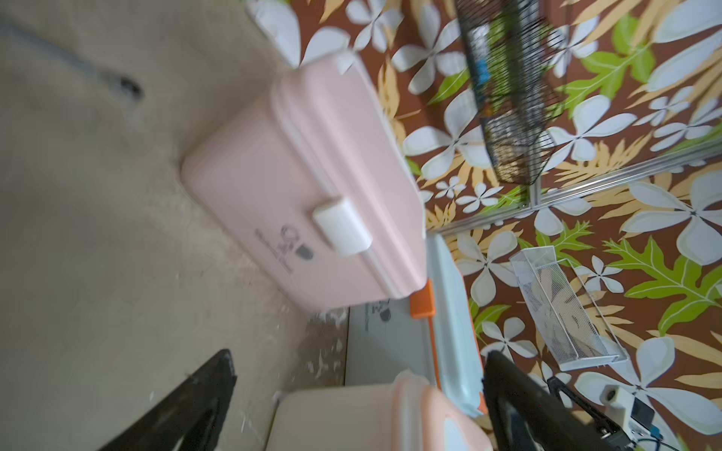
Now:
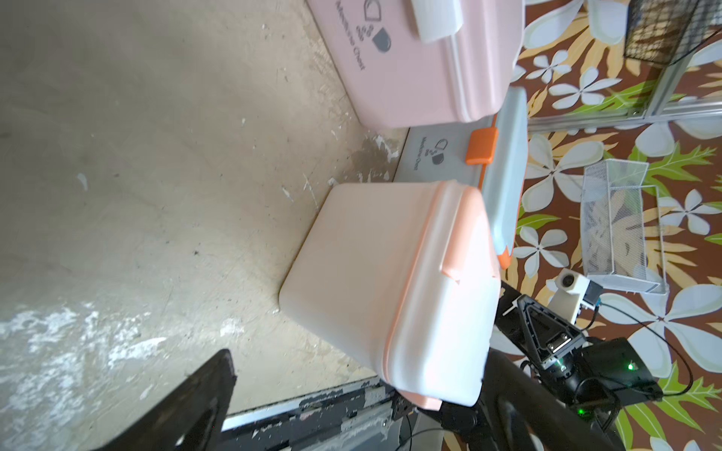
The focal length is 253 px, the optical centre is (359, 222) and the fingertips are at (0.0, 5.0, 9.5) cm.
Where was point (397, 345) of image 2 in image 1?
out of view
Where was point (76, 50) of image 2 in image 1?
out of view
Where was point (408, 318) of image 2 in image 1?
out of view
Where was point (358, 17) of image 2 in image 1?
[278, 239]
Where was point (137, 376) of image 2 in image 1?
out of view
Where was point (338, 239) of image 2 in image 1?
out of view
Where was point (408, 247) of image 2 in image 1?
out of view
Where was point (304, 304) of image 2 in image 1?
out of view
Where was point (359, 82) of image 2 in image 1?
[291, 282]
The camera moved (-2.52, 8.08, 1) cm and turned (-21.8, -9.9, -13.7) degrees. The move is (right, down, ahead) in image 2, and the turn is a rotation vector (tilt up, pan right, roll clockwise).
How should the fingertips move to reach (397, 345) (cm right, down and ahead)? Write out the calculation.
In image 1: out of view, so can't triangulate
Depth by eye ≈ 16.7 cm
Right of the camera ≈ 2.5 cm
Down from the camera ≈ 7.6 cm
Offset = (right, down, depth) − fingertips = (2.5, 7.6, 16.7) − (0.0, 5.0, 9.5) = (2.5, 2.6, 7.2) cm
Between the fingers? no
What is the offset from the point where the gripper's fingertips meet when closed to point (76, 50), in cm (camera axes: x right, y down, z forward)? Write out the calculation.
In image 1: out of view, so can't triangulate
Depth by eye ≈ 13.2 cm
Right of the camera ≈ -14.9 cm
Down from the camera ≈ -8.5 cm
Offset = (right, down, depth) − fingertips = (-14.9, -8.5, 13.2) − (0.0, 5.0, 9.5) = (-14.9, -13.5, 3.7) cm
Between the fingers? no
